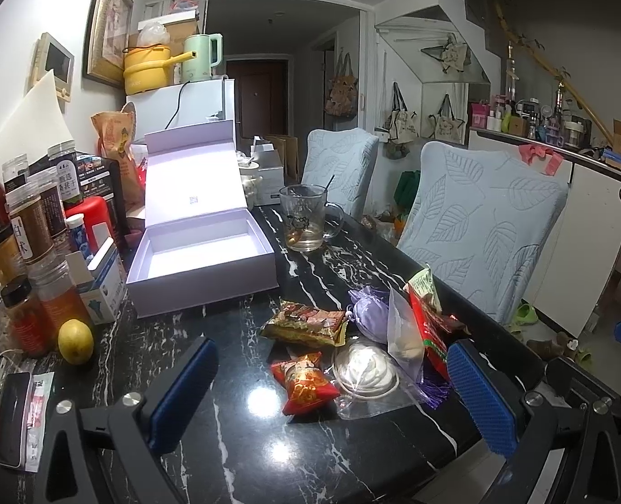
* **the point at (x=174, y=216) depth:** 52.3cm
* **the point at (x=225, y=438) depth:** 19.9cm
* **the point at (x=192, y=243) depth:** 55.0cm
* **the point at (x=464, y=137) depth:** 230.3cm
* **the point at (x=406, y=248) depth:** 76.8cm
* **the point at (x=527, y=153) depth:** 111.0cm
